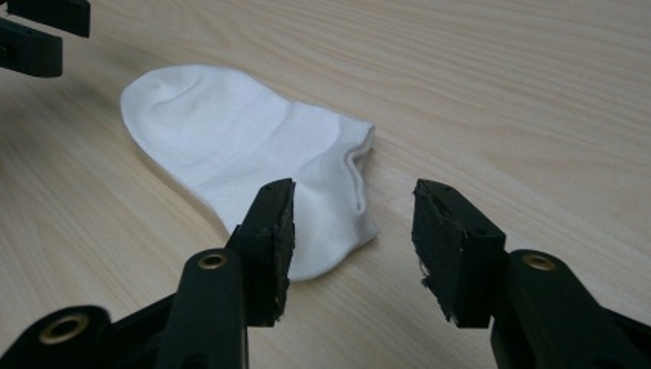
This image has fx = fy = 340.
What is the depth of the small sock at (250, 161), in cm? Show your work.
Real span ≈ 7.9 cm
Opposite edges: (214, 210), (295, 102)
Apparent span = √((295 − 214)² + (210 − 102)²) = 135 px
Distance from the camera = focal length × real span / apparent span = 340 × 7.9 / 135 = 19.9 cm
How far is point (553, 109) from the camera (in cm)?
18.1
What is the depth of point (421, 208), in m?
0.092
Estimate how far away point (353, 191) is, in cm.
15.9
